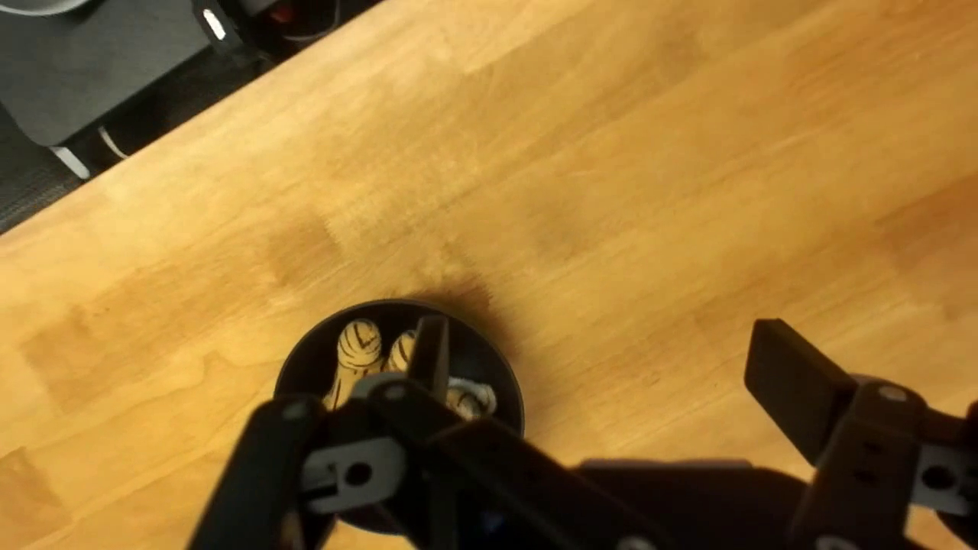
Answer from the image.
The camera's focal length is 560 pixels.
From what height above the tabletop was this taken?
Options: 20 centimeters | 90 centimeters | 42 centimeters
42 centimeters
